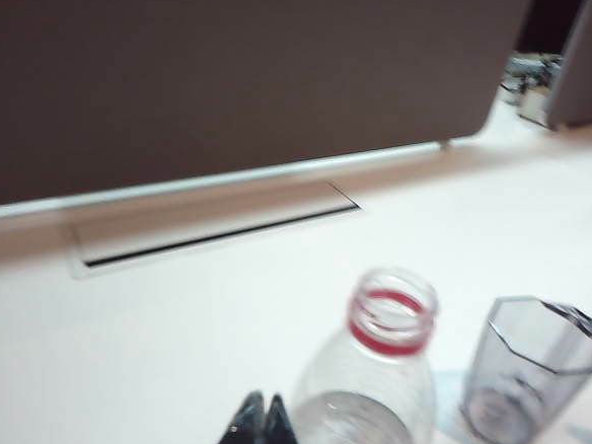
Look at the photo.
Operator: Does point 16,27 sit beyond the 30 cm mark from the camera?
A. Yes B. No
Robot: A
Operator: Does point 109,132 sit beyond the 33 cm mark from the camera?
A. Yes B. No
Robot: A
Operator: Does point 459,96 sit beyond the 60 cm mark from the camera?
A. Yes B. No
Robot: A
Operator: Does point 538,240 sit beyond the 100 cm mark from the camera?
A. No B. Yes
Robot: A
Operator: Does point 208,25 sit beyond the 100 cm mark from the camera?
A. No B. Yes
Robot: A
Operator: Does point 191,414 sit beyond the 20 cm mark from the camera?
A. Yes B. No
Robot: A
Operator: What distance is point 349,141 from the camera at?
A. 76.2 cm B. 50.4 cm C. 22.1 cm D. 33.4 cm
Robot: A
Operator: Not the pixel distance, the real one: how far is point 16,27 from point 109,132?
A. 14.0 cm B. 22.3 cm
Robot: A
